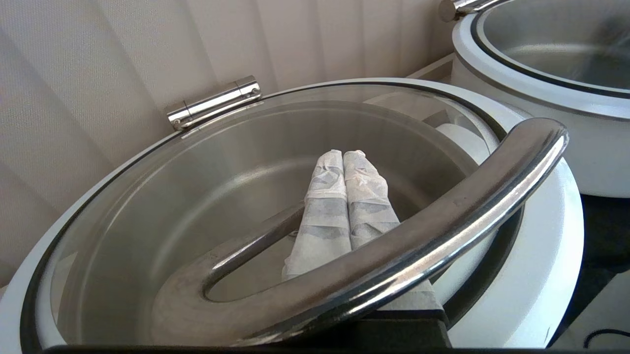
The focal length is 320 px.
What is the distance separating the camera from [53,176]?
0.36m

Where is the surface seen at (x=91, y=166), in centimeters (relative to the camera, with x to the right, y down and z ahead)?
(-27.1, -1.8, 37.8)

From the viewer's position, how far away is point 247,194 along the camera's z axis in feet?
1.24

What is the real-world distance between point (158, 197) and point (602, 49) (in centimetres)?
64.6

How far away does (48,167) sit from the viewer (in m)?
0.35

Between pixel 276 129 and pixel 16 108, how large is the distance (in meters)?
0.26

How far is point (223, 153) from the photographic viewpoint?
1.172ft

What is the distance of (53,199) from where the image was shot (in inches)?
14.68

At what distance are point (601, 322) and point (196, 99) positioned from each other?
45.8 cm

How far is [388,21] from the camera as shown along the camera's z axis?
0.51 m

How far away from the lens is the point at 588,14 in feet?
1.57

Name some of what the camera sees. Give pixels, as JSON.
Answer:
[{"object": "looped steel handle", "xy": [468, 196]}, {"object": "glass", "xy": [147, 221]}]

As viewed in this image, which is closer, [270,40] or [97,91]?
[97,91]

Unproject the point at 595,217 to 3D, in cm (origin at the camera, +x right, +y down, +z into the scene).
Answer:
(31.1, 3.9, 35.3)

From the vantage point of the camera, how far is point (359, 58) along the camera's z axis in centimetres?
51.6

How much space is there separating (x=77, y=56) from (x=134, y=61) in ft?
0.17

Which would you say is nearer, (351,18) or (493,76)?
(493,76)
